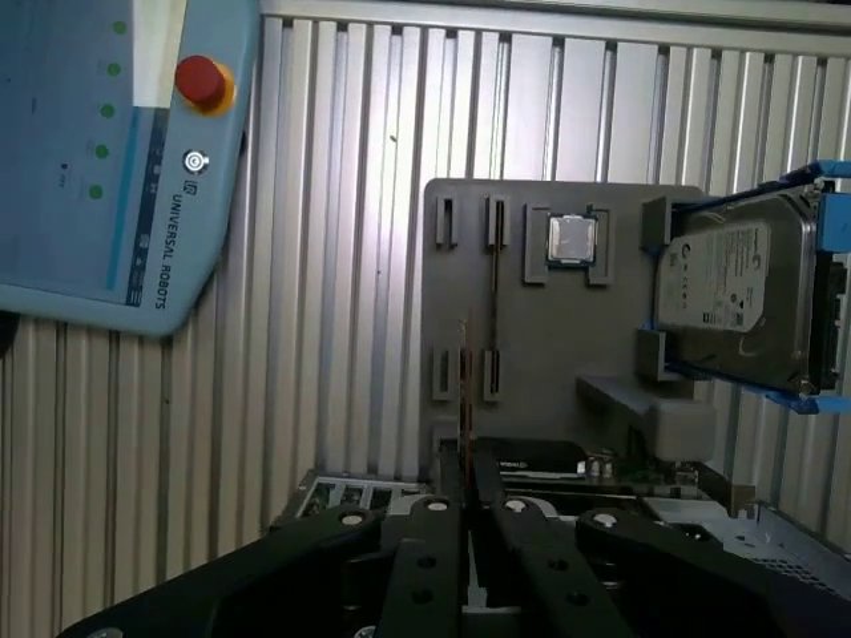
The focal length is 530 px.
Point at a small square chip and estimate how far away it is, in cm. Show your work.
Pixel: (572, 239)
Edge pixels: (572, 214), (572, 263)
Size in the image = 263 - 214 = 49 px
Physical size: about 3.5 cm
Distance from the camera = focal length * physical size / size in the image = 530 * 3.5 / 49 = 37.9 cm
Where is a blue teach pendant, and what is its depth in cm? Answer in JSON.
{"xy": [107, 160], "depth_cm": 35.4}
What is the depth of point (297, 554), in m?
0.09
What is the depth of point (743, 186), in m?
0.39
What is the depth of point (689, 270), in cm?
33.6
